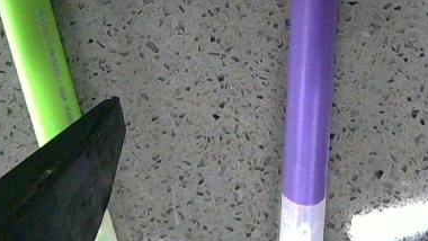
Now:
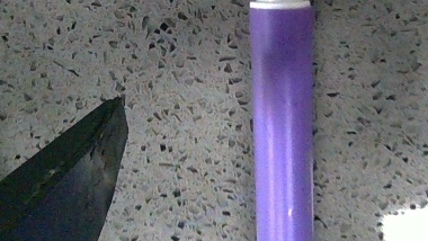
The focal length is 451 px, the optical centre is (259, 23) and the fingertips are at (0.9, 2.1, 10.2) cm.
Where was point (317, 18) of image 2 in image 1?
out of view
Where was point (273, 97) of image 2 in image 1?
[309, 0]
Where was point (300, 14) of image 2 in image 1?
out of view
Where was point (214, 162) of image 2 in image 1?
[253, 53]
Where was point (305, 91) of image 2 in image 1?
out of view
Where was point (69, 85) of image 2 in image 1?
out of view
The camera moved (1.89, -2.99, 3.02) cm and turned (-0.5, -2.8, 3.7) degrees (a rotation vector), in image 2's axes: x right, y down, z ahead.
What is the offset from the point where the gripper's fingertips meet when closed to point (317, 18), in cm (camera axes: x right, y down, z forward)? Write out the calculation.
Same point in image 1: out of view, so can't triangulate
Depth ≈ 12.1 cm
Right of the camera = (x − centre x) × depth / focal length = (317 − 259) × 12.1 / 451 = 1.6 cm
Down from the camera = (y − centre y) × depth / focal length = (18 − 23) × 12.1 / 451 = -0.1 cm
From the fingertips = (right, down, depth) − fingertips = (1.6, -0.1, 12.1) − (0.9, 2.1, 10.2) = (0.7, -2.2, 1.9) cm
Between the fingers? no
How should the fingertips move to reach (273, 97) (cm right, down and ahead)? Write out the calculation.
Same point in image 1: (309, 0)
Lens distortion: small
Corrected for the turn = (309, 0) rotated by (0.5, 2.8, -3.7) degrees = (330, -8)
Shift in y = -8 − 97 = -105 px
Pixels from centre = -8 − 23 = -31 px
Depth = (focal length × move down − pixels from centre × move ahead) / shift = (451 × (-2.99) − (-31) × 3.02) / (-105) = (-1348.49 − (-93.62)) / (-105) = -1254.87 / (-105) = 12.0 cm
Right of the camera = (x − centre x) × depth / focal length = (273 − 259) × 12.0 / 451 = 0.4 cm
Down from the camera = (y − centre y) × depth / focal length = (97 − 23) × 12.0 / 451 = 2.0 cm
From the fingertips = (right, down, depth) − fingertips = (0.4, 2.0, 12.0) − (0.9, 2.1, 10.2) = (-0.5, -0.1, 1.8) cm
Between the fingers? no
